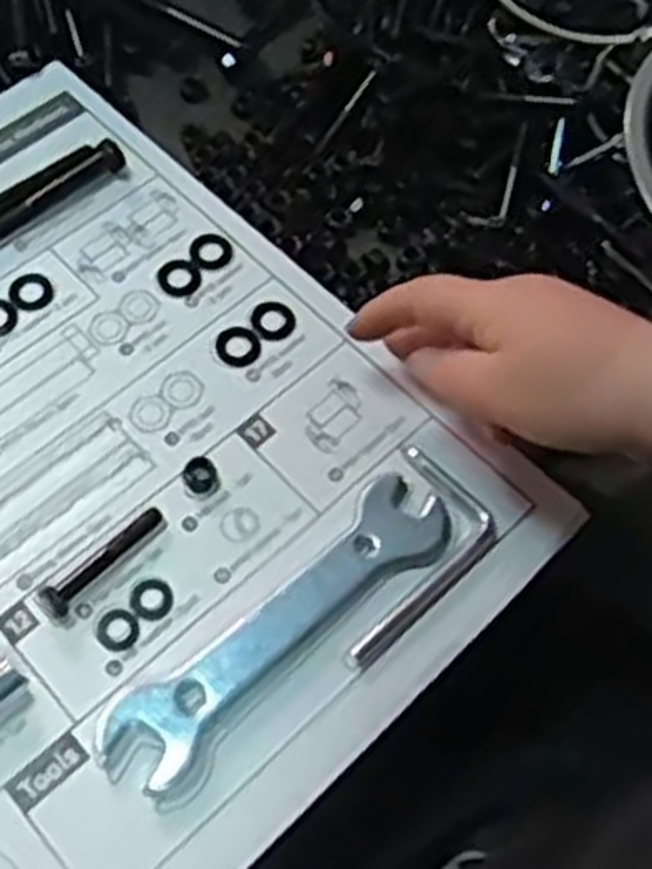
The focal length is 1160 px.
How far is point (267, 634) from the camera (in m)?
0.41
